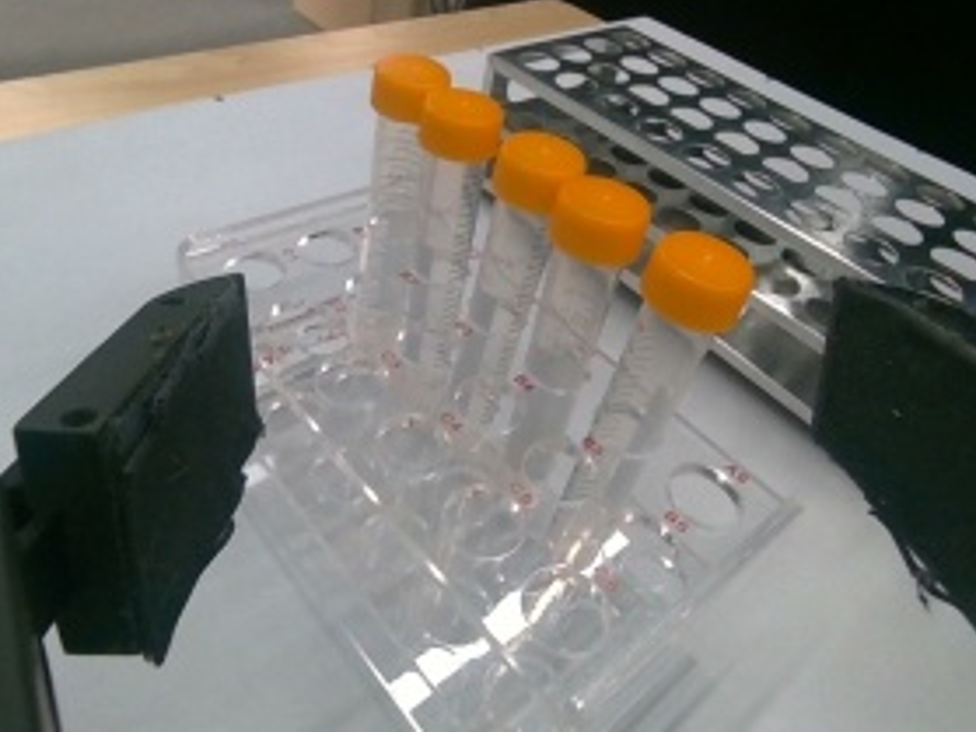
The camera sees the orange cap @ (697,274) at a depth of 6 in.
